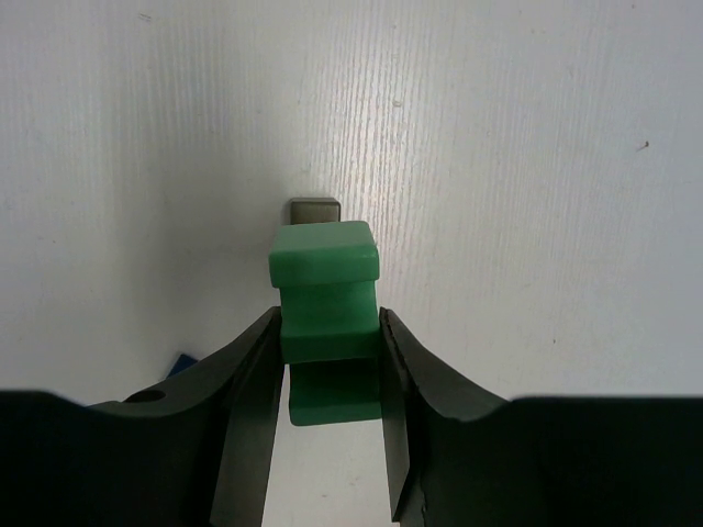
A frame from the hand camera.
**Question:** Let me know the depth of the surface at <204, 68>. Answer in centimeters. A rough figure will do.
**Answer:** About 25 centimeters.

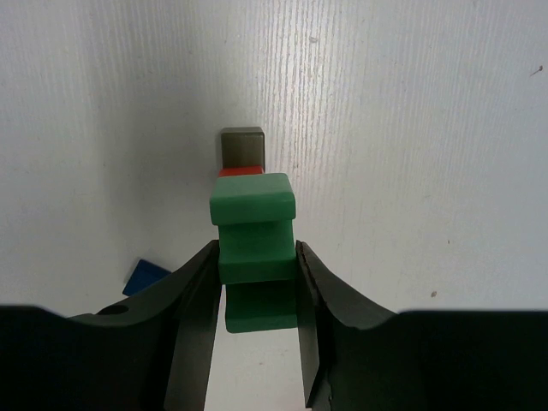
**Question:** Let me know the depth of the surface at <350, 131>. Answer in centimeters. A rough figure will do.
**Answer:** About 26 centimeters.

